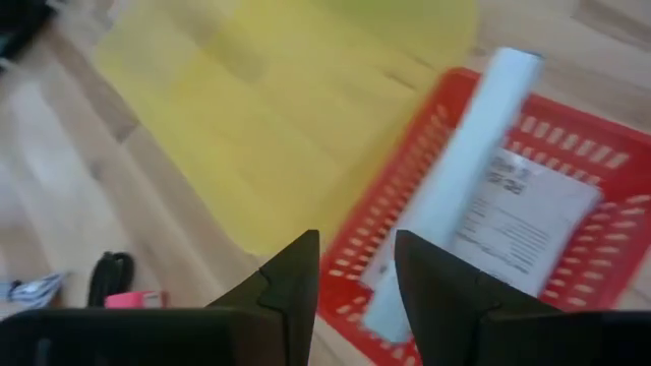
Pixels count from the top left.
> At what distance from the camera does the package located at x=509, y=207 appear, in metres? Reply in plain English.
Depth: 0.189 meters.
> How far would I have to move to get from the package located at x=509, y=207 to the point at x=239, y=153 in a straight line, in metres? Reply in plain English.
Around 0.210 meters.
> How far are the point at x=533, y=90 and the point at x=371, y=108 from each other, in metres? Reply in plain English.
It's about 0.110 meters.
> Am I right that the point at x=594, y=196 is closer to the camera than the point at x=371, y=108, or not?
Yes.
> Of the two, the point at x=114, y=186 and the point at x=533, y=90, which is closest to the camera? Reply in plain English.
The point at x=533, y=90 is closest.
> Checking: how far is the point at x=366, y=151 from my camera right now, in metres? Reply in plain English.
0.247 meters.
